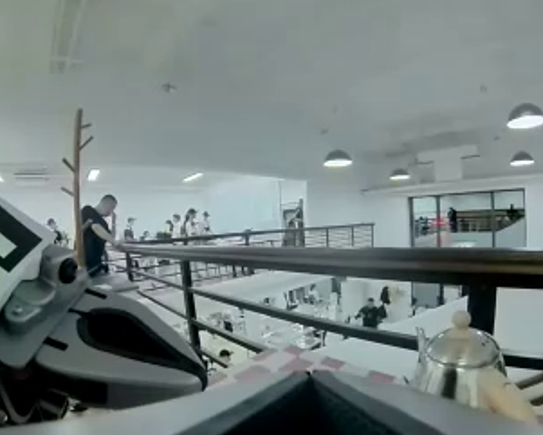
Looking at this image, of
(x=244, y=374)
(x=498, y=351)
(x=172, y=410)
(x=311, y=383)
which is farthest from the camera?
(x=244, y=374)

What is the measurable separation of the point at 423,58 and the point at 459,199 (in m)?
4.268

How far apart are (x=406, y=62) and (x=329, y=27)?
1181 millimetres

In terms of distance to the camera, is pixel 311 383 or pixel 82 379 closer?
pixel 311 383

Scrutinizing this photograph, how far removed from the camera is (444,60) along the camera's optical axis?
294.6 centimetres

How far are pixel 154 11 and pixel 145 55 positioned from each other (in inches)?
25.59

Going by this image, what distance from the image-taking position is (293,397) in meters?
0.087

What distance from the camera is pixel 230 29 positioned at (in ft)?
9.534

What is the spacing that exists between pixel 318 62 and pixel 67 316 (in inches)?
156.04

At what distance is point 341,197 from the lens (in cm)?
671.9

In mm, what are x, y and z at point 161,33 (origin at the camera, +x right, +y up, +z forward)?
(-1316, 2121, 2830)

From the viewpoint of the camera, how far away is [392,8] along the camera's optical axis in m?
2.408

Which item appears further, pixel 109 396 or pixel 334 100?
pixel 334 100

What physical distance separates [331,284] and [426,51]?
178.85 inches

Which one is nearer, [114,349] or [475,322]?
[114,349]

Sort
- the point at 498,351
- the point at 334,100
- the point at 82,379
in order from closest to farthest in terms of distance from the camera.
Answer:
the point at 82,379 → the point at 498,351 → the point at 334,100

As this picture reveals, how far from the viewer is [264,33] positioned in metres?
2.973

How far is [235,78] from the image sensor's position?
3.686m

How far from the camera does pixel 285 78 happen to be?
12.217 feet

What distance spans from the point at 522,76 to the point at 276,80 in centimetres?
358.7

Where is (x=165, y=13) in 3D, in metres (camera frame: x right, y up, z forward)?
(-1.202, 2.197, 2.579)

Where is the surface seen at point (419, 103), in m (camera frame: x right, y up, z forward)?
(2.381, 1.945, 3.959)

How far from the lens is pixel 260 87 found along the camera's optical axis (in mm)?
3892
